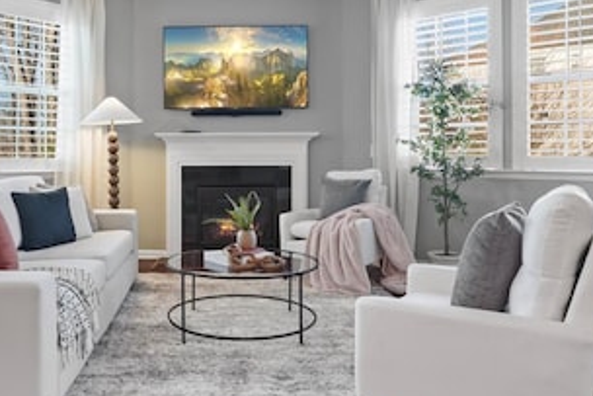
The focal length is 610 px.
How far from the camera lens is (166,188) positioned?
6.02 metres

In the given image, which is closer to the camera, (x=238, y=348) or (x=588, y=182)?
(x=238, y=348)

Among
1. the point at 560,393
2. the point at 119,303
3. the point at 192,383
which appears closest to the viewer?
the point at 560,393

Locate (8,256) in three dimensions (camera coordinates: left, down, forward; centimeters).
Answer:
(131, 27, 265)

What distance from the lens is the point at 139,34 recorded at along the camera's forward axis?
602 centimetres

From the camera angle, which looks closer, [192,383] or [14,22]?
[192,383]

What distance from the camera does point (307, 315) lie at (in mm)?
4007

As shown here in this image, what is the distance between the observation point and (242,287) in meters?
4.73

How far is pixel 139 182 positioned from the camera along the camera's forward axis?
606cm

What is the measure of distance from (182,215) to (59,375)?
12.0 feet

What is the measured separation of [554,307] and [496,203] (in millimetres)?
3549

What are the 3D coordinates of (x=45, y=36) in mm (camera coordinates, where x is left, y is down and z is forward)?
(2324, -1497, 5288)

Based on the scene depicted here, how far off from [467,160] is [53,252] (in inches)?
140

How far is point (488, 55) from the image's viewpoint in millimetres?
5356

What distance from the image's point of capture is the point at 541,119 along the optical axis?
516 centimetres

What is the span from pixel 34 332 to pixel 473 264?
5.05 ft

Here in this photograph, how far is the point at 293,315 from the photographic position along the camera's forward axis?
13.1 feet

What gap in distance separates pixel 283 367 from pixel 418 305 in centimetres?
116

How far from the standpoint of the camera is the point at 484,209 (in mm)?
5446

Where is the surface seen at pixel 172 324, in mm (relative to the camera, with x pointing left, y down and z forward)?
(747, 747, 3607)

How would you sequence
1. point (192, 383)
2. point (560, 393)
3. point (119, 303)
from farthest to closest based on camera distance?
point (119, 303) > point (192, 383) > point (560, 393)

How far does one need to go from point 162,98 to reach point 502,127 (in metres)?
3.18

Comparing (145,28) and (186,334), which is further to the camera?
(145,28)
